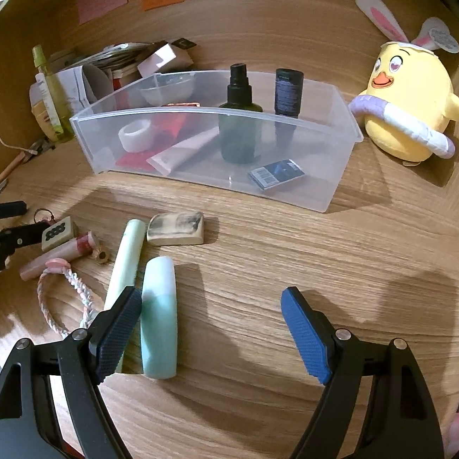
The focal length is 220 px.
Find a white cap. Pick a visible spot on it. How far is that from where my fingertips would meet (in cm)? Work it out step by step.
Where the fingertips would meet: at (211, 294), depth: about 12.9 cm
White cap: at (160, 270), depth: about 12.7 cm
Forward = object depth - fingertip depth = 12.7 - 12.9 = -0.2 cm
Right of the fingertips: about -3.1 cm
Down from the fingertips: about -1.5 cm
Straight-line distance = sqrt(forward^2 + right^2 + down^2) = sqrt((-0.2)^2 + (-3.1)^2 + (-1.5)^2) = 3.4 cm
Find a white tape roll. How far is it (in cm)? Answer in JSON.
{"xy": [136, 136], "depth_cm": 16.9}
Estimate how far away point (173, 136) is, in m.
0.157
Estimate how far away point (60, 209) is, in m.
0.201
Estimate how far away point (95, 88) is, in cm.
26.0
